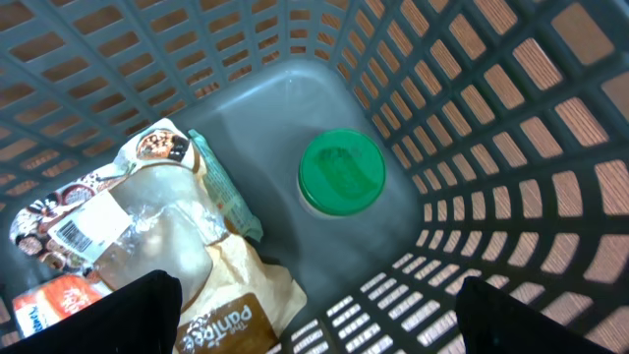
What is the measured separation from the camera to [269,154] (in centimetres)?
32.4

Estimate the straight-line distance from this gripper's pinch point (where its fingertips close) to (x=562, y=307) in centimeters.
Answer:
12.2

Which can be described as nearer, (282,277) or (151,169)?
(151,169)

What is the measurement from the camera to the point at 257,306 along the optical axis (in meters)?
0.251

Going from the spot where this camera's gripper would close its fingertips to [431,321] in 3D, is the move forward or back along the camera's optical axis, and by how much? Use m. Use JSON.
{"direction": "forward", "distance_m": 0.092}

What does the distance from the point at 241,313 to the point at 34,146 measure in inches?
7.96

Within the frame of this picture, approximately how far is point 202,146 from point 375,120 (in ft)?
0.547

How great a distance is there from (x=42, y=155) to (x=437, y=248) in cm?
32.8

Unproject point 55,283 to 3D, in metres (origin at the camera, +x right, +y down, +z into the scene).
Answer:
(-0.215, 0.087, 0.261)

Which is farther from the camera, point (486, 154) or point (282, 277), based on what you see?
point (282, 277)

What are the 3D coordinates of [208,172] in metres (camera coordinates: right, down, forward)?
(-0.095, -0.005, 0.283)

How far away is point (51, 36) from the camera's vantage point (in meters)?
0.178

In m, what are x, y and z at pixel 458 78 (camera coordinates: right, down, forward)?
(0.090, -0.063, 0.200)

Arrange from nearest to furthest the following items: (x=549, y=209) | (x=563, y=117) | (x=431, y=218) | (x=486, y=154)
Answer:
(x=563, y=117) → (x=549, y=209) → (x=486, y=154) → (x=431, y=218)

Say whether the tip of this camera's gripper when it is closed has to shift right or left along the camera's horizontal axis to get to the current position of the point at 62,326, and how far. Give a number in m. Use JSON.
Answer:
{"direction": "left", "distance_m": 0.048}

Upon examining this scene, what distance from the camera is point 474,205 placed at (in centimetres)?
23.8

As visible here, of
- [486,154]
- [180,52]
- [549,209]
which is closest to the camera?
[549,209]

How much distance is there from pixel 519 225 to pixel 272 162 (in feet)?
0.710

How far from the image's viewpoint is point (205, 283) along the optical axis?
0.804 feet

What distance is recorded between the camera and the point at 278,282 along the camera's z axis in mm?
269

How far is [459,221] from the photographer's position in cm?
25.2

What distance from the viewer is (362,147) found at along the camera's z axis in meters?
0.245

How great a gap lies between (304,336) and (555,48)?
0.253m

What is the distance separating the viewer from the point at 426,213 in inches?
11.97

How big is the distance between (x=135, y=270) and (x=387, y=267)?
21.4cm

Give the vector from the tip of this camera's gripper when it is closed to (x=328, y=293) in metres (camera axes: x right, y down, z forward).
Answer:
(0.013, 0.076, 0.206)

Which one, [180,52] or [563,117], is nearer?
[563,117]
